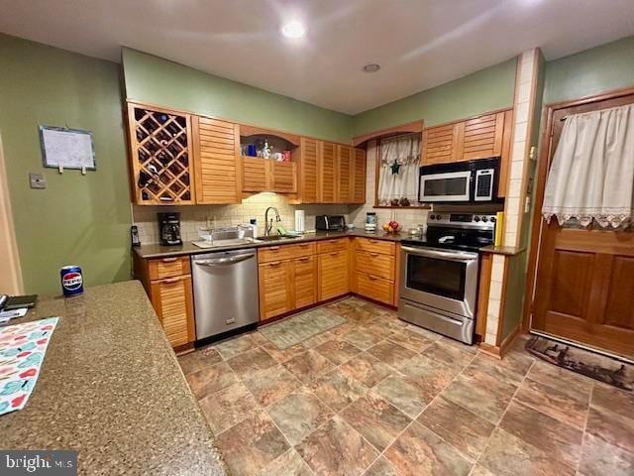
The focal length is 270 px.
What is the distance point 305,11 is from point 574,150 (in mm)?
2452

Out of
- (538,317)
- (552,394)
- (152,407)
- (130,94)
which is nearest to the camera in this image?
(152,407)

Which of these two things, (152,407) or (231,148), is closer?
(152,407)

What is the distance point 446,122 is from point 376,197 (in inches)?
54.1

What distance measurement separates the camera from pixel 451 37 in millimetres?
2023

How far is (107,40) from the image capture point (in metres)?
2.05

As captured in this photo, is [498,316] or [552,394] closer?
[552,394]

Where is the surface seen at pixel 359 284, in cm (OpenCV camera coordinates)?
(56, 61, 354)

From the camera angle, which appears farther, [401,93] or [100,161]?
[401,93]

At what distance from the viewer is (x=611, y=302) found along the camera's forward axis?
89.2 inches

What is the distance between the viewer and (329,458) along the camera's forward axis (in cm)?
141

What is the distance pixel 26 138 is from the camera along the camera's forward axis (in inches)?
82.7

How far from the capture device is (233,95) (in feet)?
8.99

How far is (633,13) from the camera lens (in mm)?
1762

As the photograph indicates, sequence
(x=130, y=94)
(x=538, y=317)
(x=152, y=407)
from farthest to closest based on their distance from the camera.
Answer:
(x=538, y=317) > (x=130, y=94) > (x=152, y=407)

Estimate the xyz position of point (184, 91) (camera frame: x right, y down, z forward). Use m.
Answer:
(-1.22, -1.34, 2.45)

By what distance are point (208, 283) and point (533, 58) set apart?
3.35 meters

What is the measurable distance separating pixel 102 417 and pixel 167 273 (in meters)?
1.81

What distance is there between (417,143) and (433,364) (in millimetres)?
2628

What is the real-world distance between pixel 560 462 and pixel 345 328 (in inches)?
67.8

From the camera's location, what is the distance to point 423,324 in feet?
9.14

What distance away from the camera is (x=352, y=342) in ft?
8.27

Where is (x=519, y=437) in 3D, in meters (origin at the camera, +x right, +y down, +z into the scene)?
(1.16, 1.14, 1.52)
